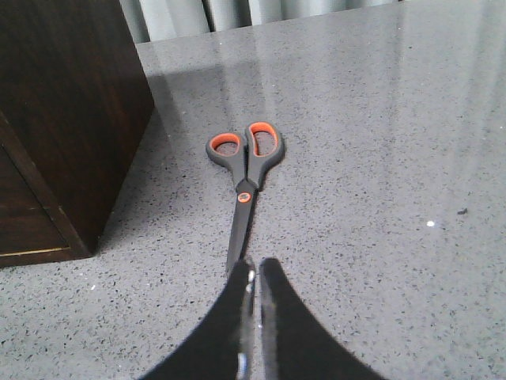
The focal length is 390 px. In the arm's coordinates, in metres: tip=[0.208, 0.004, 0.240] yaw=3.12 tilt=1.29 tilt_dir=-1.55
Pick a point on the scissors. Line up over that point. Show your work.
Scissors: at (248, 165)
Where the gripper would land: below the image
Gap right in the image ≈ -0.022 m
Gap up in the image ≈ 0.227 m
Image right, in the arm's axes = (cos(yaw), sin(yaw)) = (cos(3.12), sin(3.12)) = (-1.000, 0.022)
Image up, in the arm's axes = (-sin(yaw), cos(yaw)) = (-0.022, -1.000)
Move = gap right · image right + gap up · image up = -0.022 · (-1.000, 0.022) + 0.227 · (-0.022, -1.000) = (0.017, -0.227) m
Goal = tip + move = (0.208, 0.004) + (0.017, -0.227) = (0.225, -0.223) m
Length of the move = √(0.017² + (-0.227)²) = 0.228 m
Lined up before the move (within 0.02 m)? 0.228 ≥ 0.02, so no
